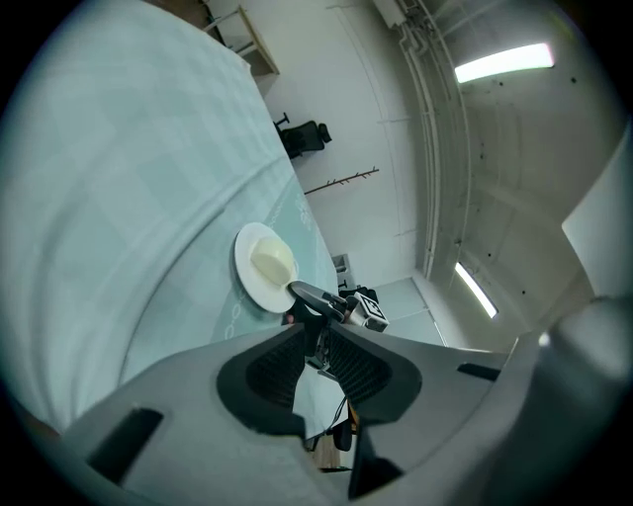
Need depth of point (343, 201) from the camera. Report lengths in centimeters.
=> 272.4 centimeters
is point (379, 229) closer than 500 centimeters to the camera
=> yep
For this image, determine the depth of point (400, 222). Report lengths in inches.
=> 116.3 inches
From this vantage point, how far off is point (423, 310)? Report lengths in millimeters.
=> 2796 millimeters
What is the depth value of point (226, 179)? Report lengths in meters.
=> 0.191 meters
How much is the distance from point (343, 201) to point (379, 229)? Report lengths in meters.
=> 1.016 meters
